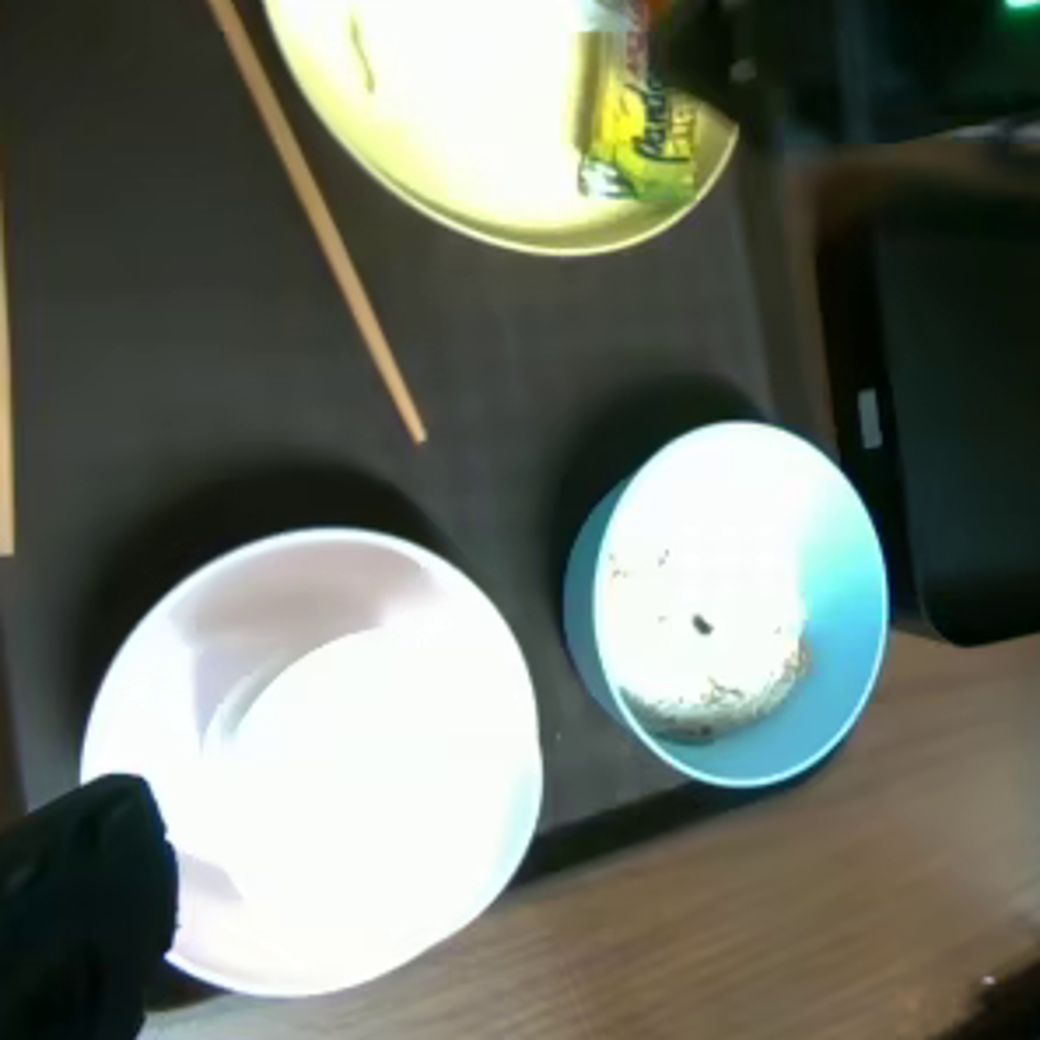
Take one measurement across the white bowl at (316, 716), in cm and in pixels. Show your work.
Physical size ≈ 12.2 cm
Opposite edges: (227, 559), (417, 953)
Size in pixels = √((417 - 227)² + (953 - 559)²) = 437 px
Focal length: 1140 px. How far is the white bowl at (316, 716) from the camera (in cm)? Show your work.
Distance from the camera = focal length · physical size / size in pixels = 1140 · 12.2 / 437 = 31.8 cm
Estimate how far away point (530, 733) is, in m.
0.329
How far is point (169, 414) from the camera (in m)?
0.333
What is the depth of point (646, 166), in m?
0.425
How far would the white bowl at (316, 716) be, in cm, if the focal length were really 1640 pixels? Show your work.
Distance from the camera = focal length · physical size / size in pixels = 1640 · 12.2 / 437 = 45.8 cm
